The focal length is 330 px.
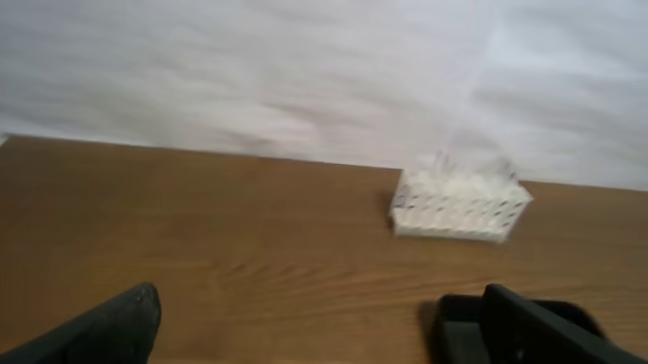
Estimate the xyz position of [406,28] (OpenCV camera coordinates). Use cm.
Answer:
(14.0, -24.1, 51.0)

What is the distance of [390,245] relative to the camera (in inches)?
18.93

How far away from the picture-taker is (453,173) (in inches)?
19.43

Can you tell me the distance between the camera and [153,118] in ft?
1.938

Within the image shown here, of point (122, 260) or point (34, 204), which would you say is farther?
point (34, 204)

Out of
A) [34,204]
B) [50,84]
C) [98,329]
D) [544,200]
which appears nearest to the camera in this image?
[98,329]

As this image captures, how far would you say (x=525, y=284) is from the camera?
0.447m

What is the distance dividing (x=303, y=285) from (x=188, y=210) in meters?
0.213

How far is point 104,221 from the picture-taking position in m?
0.453

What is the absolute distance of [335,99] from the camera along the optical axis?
57.6 cm

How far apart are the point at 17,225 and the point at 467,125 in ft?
2.353

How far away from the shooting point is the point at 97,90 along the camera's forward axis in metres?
0.559

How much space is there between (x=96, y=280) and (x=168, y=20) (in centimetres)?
38.4

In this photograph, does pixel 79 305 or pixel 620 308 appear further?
pixel 620 308

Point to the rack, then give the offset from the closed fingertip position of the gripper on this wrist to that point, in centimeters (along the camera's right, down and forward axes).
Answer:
(461, 203), offset (20.4, -0.6, 36.7)

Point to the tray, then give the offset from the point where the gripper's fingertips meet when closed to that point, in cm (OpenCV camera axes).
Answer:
[458, 319], offset (16.6, 12.4, 28.6)

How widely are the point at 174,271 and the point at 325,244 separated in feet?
0.655

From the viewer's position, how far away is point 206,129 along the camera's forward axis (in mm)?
606

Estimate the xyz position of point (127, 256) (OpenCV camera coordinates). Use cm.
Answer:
(-23.9, 9.3, 41.1)
